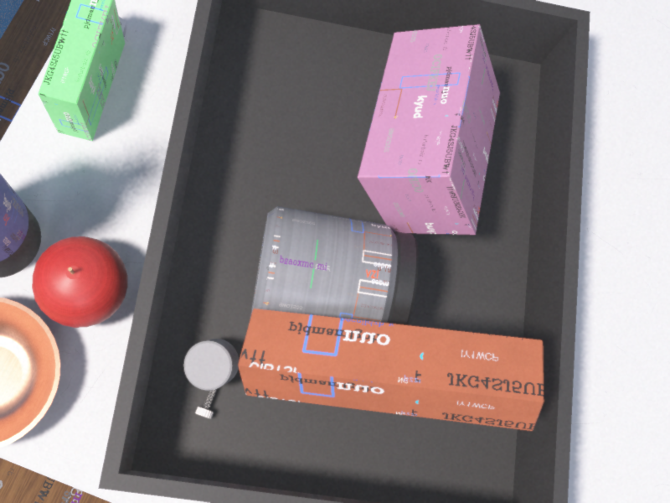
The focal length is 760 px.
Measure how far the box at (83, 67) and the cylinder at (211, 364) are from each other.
0.226 metres

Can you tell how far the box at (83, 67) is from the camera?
0.535 metres

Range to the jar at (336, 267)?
0.503 metres

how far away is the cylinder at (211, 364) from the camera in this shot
0.527 metres

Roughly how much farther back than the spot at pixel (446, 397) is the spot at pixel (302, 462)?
0.089 metres

